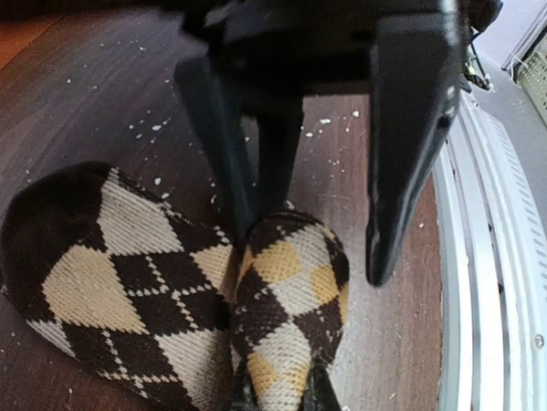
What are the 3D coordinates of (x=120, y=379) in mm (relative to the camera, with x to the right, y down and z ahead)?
(-55, 62, 89)

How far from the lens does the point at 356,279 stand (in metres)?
0.142

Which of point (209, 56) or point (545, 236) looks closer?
point (209, 56)

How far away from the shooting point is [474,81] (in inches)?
14.25

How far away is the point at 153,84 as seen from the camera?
190 millimetres

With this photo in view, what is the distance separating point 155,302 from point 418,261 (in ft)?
0.447

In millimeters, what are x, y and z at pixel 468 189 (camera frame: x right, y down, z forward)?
(152, -13, 207)

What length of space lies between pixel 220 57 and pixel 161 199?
0.074 meters

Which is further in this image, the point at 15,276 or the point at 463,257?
the point at 463,257

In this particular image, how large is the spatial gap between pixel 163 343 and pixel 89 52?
23.0 cm

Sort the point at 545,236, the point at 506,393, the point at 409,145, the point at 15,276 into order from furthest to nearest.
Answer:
1. the point at 545,236
2. the point at 506,393
3. the point at 15,276
4. the point at 409,145

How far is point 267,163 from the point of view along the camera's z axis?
0.136m

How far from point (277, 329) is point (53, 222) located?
0.104 m

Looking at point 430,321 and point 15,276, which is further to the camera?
point 430,321

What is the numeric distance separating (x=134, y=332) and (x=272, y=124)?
10.5 cm

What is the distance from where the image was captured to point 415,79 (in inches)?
2.47

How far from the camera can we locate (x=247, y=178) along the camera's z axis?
11.7 centimetres

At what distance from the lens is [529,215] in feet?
0.695

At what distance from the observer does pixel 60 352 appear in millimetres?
93

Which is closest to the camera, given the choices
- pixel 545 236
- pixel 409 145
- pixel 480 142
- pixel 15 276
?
pixel 409 145

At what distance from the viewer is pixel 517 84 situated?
471 millimetres

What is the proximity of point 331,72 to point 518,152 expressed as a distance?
30.7 centimetres

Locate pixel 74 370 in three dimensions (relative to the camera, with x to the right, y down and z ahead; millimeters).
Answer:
(-78, 63, 90)
